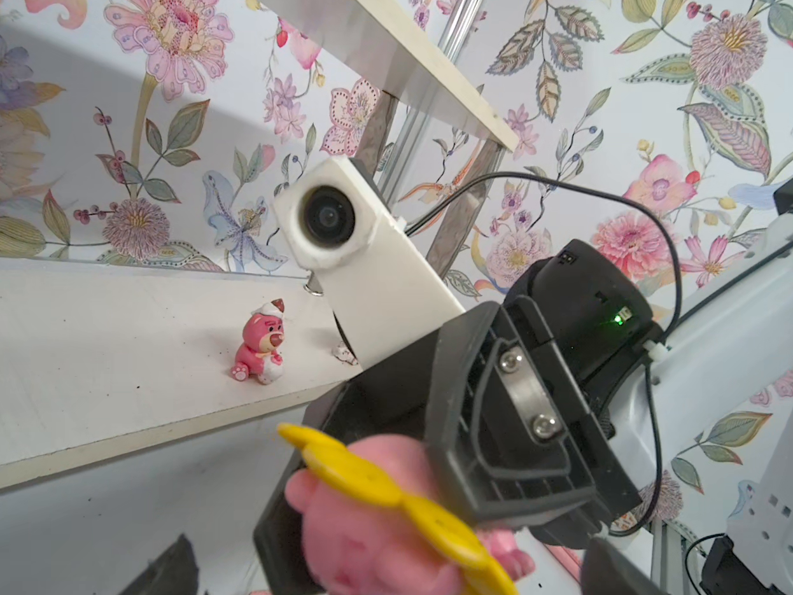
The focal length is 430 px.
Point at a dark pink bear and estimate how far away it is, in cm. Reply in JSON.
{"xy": [261, 345], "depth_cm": 36.4}
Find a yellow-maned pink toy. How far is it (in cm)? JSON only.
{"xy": [376, 546], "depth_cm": 7.4}
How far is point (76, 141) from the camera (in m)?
0.516
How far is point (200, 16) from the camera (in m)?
0.548
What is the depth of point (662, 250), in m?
0.687
